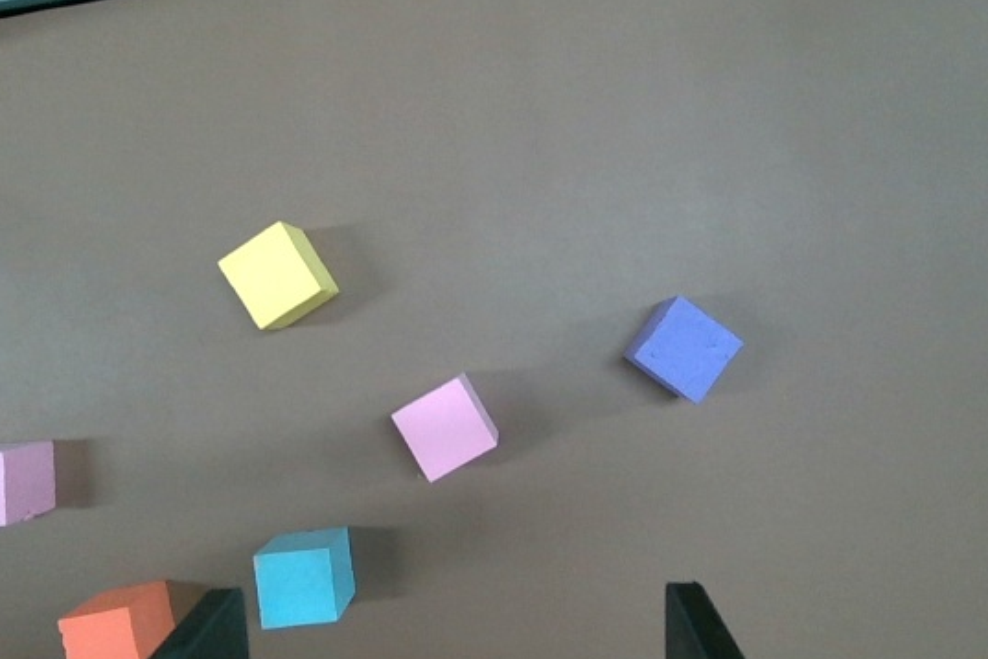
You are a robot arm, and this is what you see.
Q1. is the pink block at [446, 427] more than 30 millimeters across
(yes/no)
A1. Yes

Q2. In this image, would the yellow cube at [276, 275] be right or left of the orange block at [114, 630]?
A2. Right

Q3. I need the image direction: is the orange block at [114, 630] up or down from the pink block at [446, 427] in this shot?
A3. Down

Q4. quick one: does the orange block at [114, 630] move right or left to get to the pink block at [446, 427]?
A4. Right

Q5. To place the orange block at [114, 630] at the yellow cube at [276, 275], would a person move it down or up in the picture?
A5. Up

